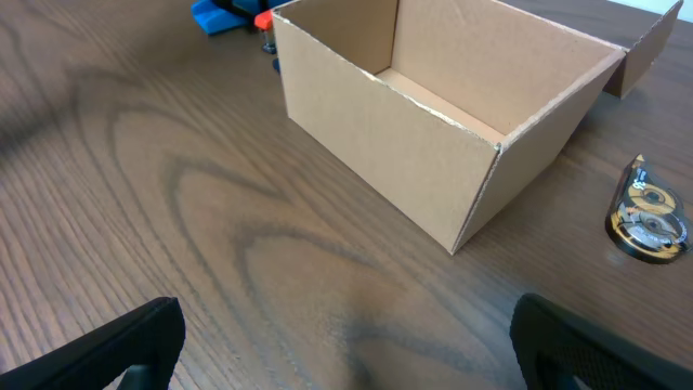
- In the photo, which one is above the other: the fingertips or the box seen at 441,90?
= the box seen at 441,90
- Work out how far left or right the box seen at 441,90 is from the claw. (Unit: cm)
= right: 8.8
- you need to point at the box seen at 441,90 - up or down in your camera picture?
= up
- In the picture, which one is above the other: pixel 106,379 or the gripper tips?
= the gripper tips
